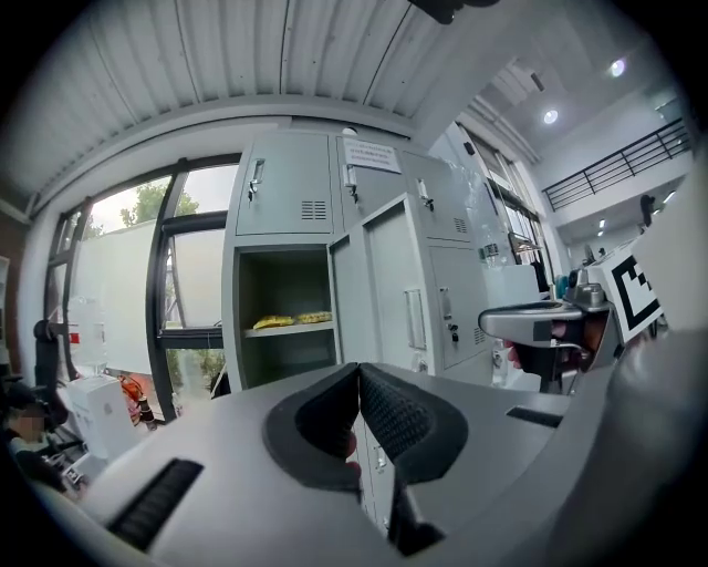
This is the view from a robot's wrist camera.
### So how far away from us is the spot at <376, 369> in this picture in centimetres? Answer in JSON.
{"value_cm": 9.9}

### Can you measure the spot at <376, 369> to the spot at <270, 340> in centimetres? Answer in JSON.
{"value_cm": 74.3}

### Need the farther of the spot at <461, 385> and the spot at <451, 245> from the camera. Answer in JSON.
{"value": "spot at <451, 245>"}

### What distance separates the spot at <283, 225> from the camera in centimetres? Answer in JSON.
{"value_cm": 40.2}

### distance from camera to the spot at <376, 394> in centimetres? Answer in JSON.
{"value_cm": 8.2}

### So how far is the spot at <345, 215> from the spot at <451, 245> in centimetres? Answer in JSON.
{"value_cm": 40.7}

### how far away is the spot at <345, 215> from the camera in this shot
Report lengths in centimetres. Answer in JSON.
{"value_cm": 45.8}

